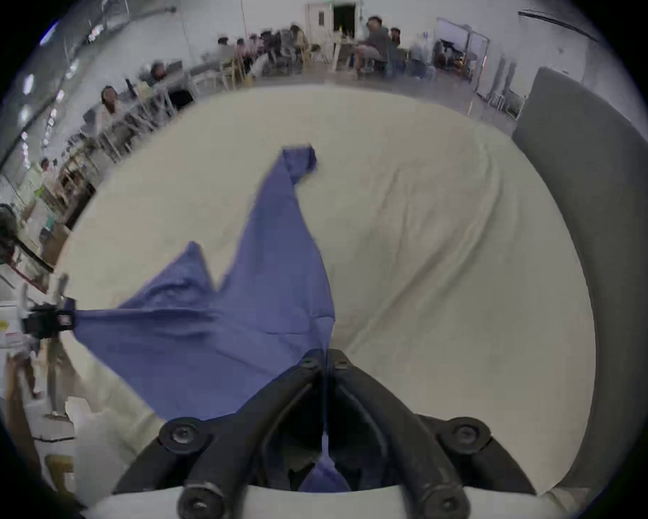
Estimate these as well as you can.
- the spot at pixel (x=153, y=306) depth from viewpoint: 25.1 cm.
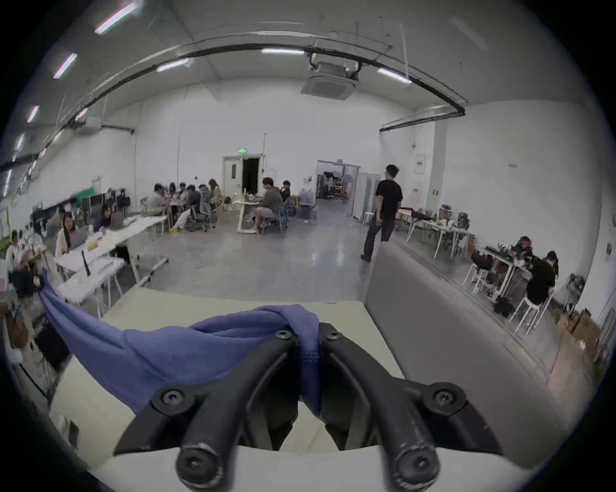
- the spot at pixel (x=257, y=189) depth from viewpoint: 628.3 cm.
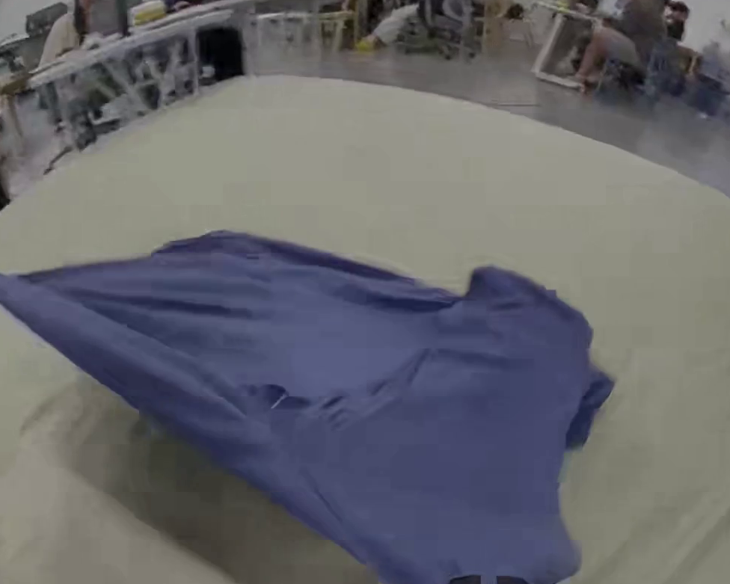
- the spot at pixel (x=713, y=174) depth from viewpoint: 230.2 cm.
